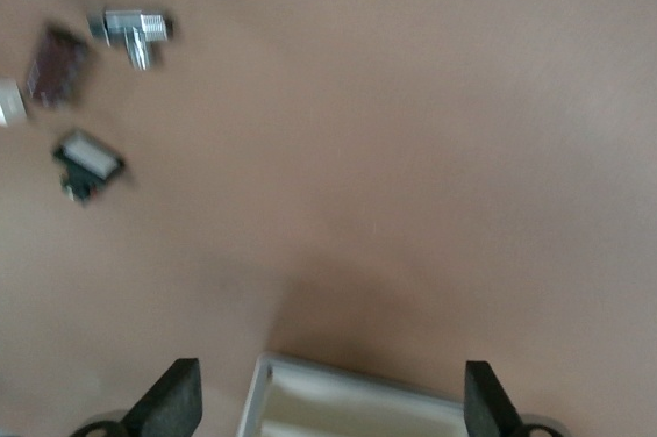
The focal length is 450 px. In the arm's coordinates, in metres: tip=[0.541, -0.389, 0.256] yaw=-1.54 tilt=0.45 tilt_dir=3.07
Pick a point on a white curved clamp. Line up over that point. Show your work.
White curved clamp: pixel (1, 91)
Going straight down, the gripper lands at: (361, 133)
Error right in the picture ≈ -0.301 m
Error up in the picture ≈ 0.043 m
Picture right, in the arm's axes = (cos(yaw), sin(yaw)) = (cos(-1.54), sin(-1.54)) = (0.031, -1.000)
Picture up, in the arm's axes = (-sin(yaw), cos(yaw)) = (1.000, 0.031)
Move = error right · picture right + error up · picture up = -0.301 · (0.031, -1.000) + 0.043 · (1.000, 0.031) = (0.034, 0.302) m
Goal = tip + move = (0.541, -0.389) + (0.034, 0.302) = (0.575, -0.087) m
Length of the move = √(0.034² + 0.302²) = 0.304 m
Lined up to begin with (within 0.02 m)? 0.304 ≥ 0.02, so no
